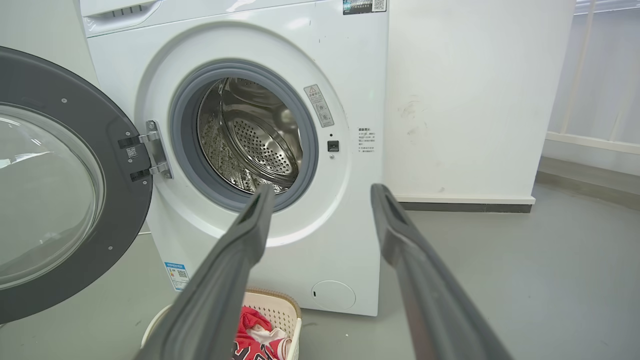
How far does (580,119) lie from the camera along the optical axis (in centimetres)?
118.4

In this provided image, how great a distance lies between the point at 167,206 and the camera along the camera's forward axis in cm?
61.4

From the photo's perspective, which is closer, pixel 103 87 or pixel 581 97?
pixel 103 87

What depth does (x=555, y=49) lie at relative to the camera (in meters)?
0.791

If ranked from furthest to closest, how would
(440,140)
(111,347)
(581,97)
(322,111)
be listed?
(581,97) > (440,140) > (111,347) > (322,111)

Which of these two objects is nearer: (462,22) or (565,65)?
(462,22)

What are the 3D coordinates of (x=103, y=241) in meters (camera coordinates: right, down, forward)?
(-0.443, 0.133, 0.494)

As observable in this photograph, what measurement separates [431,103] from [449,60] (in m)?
0.157

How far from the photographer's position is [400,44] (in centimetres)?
88.8

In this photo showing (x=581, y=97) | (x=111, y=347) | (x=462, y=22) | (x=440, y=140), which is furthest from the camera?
(x=581, y=97)

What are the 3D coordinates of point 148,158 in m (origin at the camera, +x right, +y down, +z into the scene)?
(-0.379, -0.041, 0.544)

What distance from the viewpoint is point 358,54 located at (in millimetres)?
398

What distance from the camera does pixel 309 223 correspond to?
1.856 feet

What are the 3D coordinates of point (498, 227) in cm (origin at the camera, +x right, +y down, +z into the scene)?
(72.0, 20.1, 96.1)

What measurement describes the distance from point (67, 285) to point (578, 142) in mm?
2013

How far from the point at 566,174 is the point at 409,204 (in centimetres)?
86.2

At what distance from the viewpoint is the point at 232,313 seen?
0.224ft

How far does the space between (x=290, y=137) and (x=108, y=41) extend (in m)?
0.540

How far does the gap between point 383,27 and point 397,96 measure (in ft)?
2.059

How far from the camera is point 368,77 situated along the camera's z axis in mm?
408

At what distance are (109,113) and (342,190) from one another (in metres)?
0.483

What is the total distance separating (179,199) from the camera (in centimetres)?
61.8

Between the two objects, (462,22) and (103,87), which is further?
(462,22)
